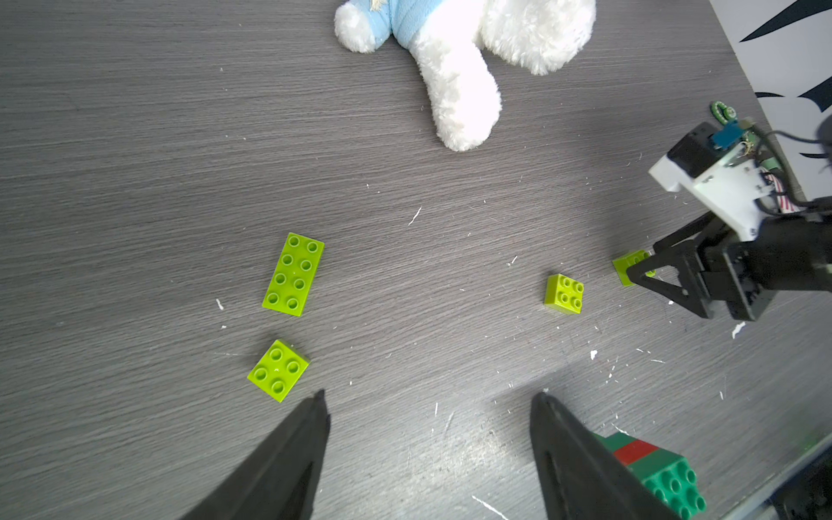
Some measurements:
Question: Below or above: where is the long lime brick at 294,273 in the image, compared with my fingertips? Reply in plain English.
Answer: The long lime brick at 294,273 appears above the fingertips in the image.

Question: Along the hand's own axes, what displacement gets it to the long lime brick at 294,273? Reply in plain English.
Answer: Using the gripper's own axes, the move from the fingertips to the long lime brick at 294,273 is 112 mm left, 42 mm down and 153 mm forward.

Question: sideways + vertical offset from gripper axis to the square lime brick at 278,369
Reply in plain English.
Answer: The gripper should go 112 mm left and 90 mm down.

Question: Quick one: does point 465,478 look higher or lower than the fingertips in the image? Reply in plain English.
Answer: Point 465,478 is lower in the image.

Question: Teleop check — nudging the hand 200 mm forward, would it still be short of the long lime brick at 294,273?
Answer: No.

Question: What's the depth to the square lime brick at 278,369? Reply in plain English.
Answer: Somewhere near 224 mm.

